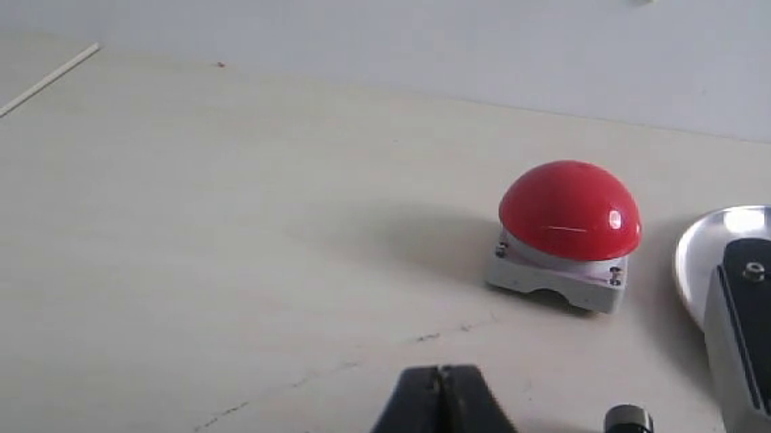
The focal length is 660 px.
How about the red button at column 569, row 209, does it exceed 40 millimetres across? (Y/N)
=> Y
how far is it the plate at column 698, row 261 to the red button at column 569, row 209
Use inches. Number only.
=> 5.2
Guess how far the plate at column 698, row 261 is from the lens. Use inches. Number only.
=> 18.9
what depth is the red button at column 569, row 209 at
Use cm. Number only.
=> 41.0
